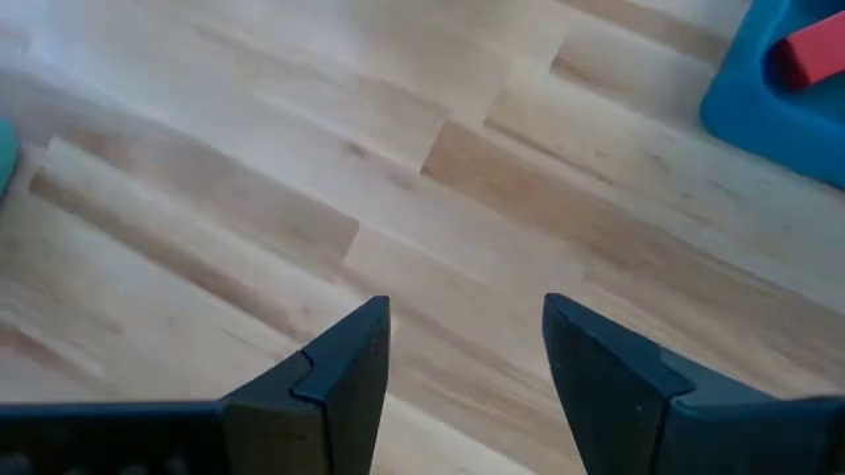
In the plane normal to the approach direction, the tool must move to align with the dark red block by 196 mm right and 70 mm up.
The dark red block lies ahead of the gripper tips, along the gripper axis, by 158 mm.
